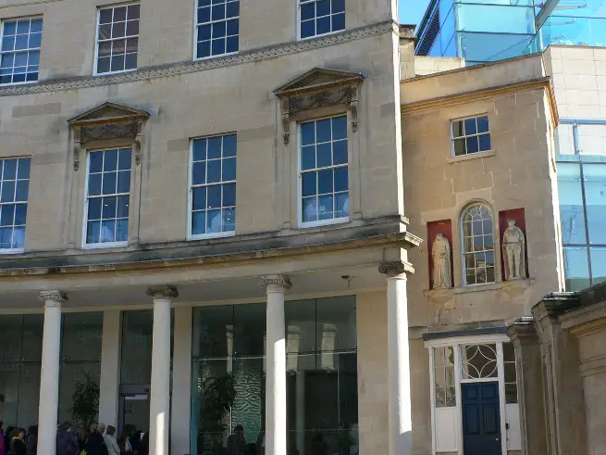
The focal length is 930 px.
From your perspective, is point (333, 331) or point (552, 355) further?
point (333, 331)

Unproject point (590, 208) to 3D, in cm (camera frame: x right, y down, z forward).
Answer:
(985, -67, 3178)

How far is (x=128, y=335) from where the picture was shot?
79.9ft

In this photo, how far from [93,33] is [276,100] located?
233 inches

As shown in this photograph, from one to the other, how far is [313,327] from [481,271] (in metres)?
4.21

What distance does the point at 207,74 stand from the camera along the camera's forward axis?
2323cm

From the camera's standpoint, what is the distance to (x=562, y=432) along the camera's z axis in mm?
11740

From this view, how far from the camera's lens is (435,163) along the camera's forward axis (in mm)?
22197

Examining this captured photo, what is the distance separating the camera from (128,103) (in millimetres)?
23736

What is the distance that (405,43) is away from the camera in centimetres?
2577

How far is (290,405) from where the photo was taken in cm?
2207

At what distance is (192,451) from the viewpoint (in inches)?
901

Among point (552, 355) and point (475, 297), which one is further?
point (475, 297)

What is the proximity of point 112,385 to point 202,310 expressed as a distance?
3020 millimetres

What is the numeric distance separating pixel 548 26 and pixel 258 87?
1843 centimetres

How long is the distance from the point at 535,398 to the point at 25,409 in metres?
16.2

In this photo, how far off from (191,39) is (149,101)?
196 cm

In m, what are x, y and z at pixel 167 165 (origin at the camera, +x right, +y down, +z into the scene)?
(-3.35, -1.54, 22.99)

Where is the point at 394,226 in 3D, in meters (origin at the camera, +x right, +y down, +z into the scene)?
(1.97, -0.02, 19.95)

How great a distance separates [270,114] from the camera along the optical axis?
22.3m

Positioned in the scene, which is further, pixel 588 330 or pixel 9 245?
pixel 9 245
